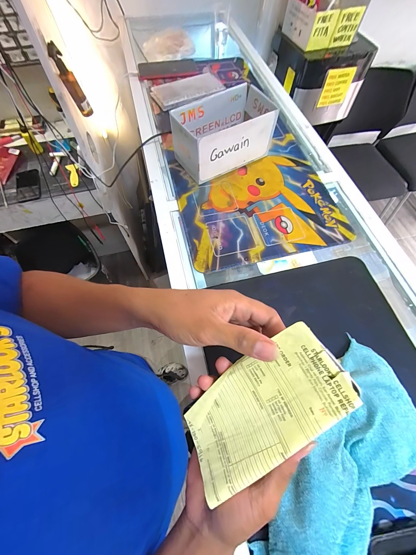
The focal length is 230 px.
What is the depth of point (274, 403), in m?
0.201
